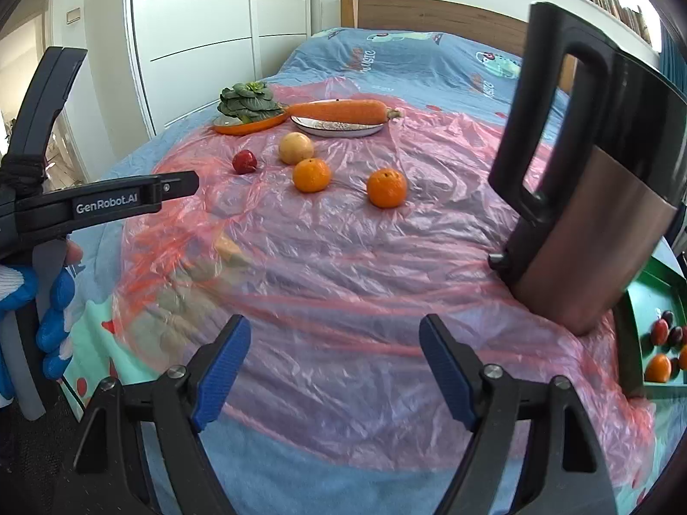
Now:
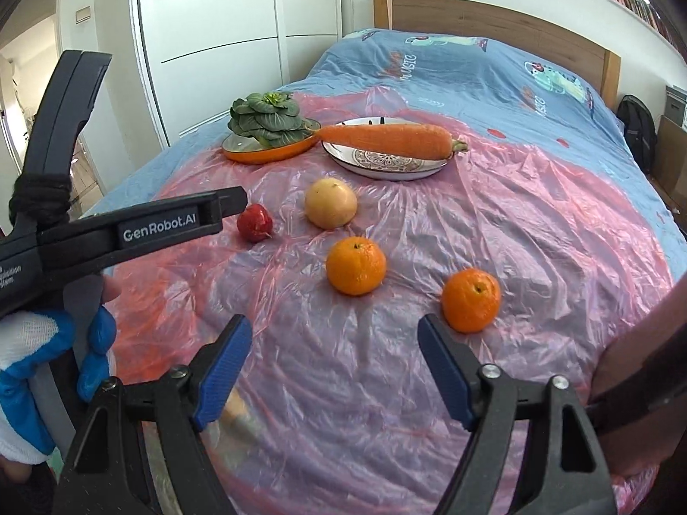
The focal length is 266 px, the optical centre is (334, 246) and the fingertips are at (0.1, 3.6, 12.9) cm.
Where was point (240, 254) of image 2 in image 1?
[236, 177]
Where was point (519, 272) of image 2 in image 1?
[426, 177]
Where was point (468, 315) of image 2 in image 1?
[382, 194]
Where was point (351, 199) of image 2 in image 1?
[310, 145]
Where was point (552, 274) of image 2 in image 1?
[453, 179]
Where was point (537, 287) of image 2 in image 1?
[439, 185]
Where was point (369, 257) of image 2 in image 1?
[319, 166]
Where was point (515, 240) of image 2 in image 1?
[426, 162]
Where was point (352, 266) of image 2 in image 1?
[308, 171]
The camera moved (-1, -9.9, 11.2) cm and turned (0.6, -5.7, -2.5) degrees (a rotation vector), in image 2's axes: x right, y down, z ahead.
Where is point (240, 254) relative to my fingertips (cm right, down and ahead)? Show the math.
In image 1: (236, 177)
Lens distortion: too large to triangulate
Depth ≈ 23.3 cm
Right of the camera ≈ -8.6 cm
Down from the camera ≈ 0.8 cm
Offset = (right, down, depth) - fingertips = (-8.6, 0.8, 23.3) - (0.1, 3.6, 12.9) = (-8.7, -2.8, 10.4) cm
Between the fingers? no
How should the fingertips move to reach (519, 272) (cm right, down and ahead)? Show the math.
In image 1: (426, 177)
Lens distortion: too large to triangulate
Depth ≈ 18.4 cm
Right of the camera ≈ 15.7 cm
Down from the camera ≈ 2.2 cm
Offset = (right, down, depth) - fingertips = (15.7, 2.2, 18.4) - (0.1, 3.6, 12.9) = (15.6, -1.4, 5.5) cm
Between the fingers? no
